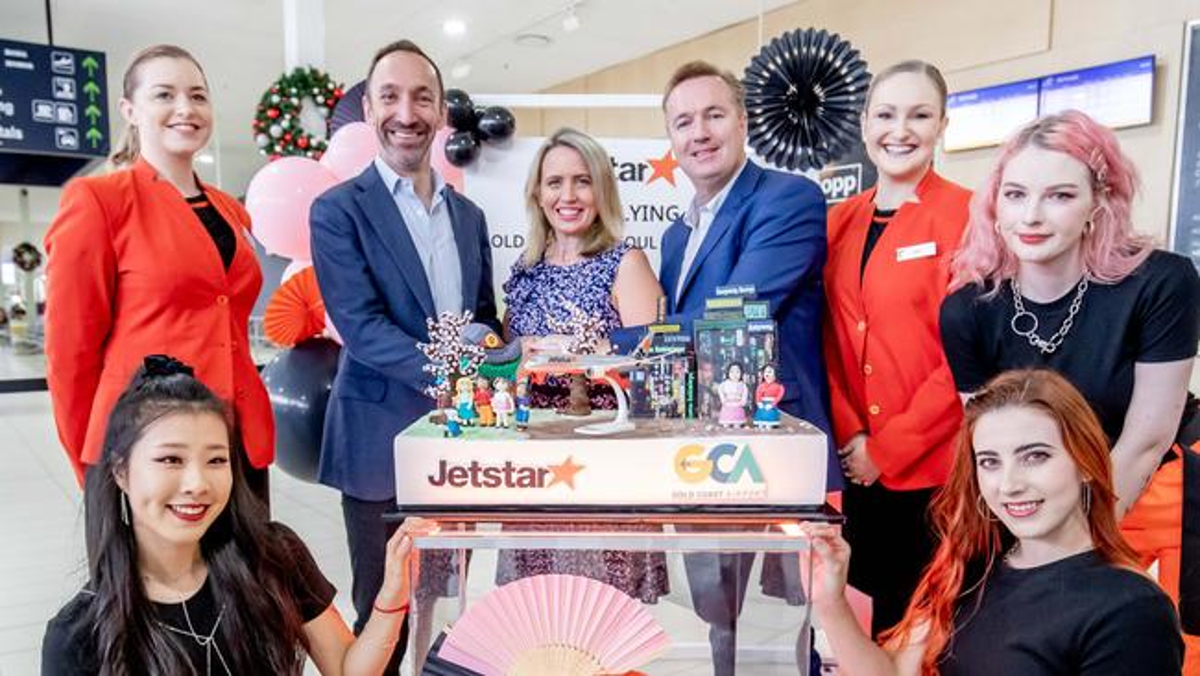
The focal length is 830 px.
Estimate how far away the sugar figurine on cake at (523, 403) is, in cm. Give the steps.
Opposite edges: (525, 378), (522, 429)
True size: about 8.7 cm
Apparent size = sqrt((525 - 522)^2 + (429 - 378)^2) = 51 px
Distance from the camera = focal length * true size / apparent size = 830 * 8.7 / 51 = 141.6 cm
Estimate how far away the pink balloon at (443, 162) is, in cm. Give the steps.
Opposite edges: (444, 126), (461, 192)
True size: about 28.5 cm
Apparent size = sqrt((461 - 444)^2 + (192 - 126)^2) = 68 px
Distance from the camera = focal length * true size / apparent size = 830 * 28.5 / 68 = 347.9 cm
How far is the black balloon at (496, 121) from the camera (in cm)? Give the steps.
Opposite edges: (477, 124), (515, 123)
True size: about 15.3 cm
Apparent size = sqrt((515 - 477)^2 + (124 - 123)^2) = 38 px
Distance from the camera = focal length * true size / apparent size = 830 * 15.3 / 38 = 334.2 cm
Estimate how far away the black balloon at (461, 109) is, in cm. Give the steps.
Opposite edges: (461, 89), (461, 131)
True size: about 16.8 cm
Apparent size = 131 - 89 = 42 px
Distance from the camera = focal length * true size / apparent size = 830 * 16.8 / 42 = 332.0 cm
